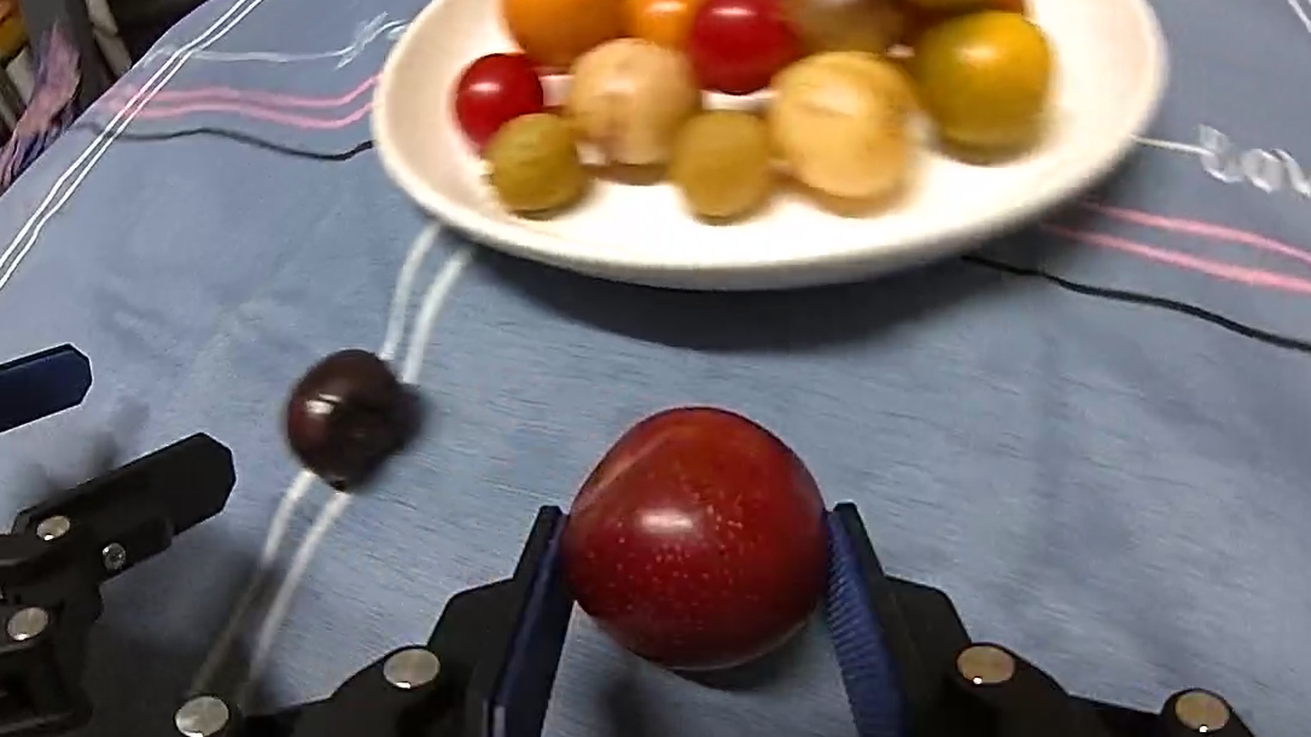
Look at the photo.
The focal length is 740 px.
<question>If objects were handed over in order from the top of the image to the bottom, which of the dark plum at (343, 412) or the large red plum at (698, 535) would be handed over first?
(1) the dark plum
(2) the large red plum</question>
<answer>(1) the dark plum</answer>
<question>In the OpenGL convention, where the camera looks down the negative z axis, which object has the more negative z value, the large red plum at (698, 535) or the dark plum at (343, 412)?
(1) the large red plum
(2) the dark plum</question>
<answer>(2) the dark plum</answer>
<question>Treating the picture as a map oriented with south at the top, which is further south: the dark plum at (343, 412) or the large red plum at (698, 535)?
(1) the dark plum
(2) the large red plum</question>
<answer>(1) the dark plum</answer>
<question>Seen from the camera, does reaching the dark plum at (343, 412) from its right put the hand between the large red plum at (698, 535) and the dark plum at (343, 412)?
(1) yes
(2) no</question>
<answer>(1) yes</answer>
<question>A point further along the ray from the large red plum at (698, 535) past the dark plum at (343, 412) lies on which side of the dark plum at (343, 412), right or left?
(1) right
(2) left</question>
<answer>(2) left</answer>
